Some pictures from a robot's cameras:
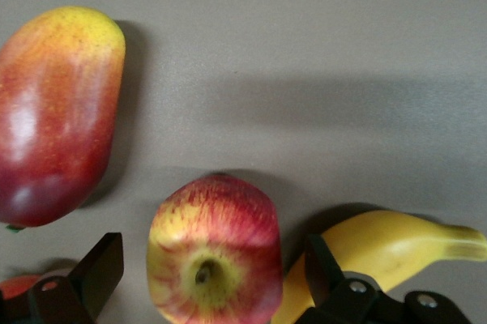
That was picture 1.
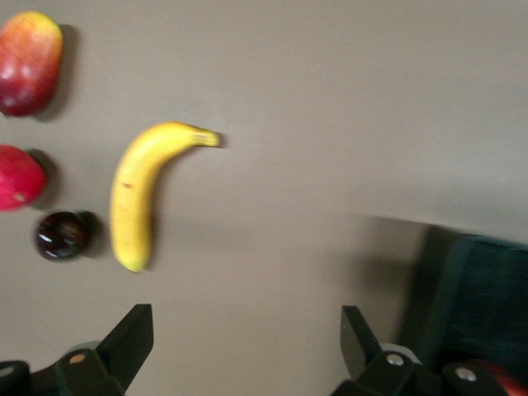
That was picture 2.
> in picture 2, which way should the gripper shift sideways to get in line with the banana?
Left.
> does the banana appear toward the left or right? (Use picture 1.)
Right.
